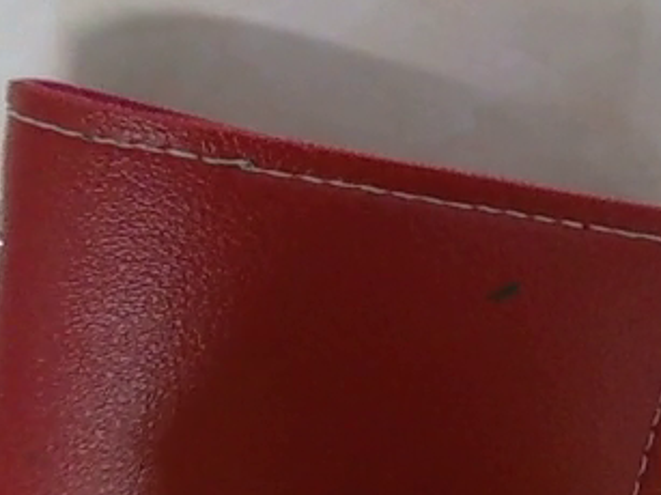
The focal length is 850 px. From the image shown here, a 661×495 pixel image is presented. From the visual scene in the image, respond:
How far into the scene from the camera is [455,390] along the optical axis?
87 mm

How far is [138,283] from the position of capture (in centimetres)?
8.8

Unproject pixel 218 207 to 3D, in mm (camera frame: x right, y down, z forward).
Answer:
(-11, -4, 85)

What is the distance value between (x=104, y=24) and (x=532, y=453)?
67 millimetres

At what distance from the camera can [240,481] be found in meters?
0.090

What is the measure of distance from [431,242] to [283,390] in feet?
0.071

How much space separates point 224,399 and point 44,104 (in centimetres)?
3.4

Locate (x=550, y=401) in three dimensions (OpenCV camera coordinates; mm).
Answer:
(23, 16, 86)

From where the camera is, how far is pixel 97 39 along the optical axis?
101mm

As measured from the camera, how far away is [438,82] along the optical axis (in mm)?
96

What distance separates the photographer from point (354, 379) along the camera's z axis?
0.087 meters

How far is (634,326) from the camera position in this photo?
0.085m

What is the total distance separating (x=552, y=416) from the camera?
8.7 centimetres

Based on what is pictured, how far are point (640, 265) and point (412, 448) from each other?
0.100ft

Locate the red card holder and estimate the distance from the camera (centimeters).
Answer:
(341,356), 8.7 centimeters
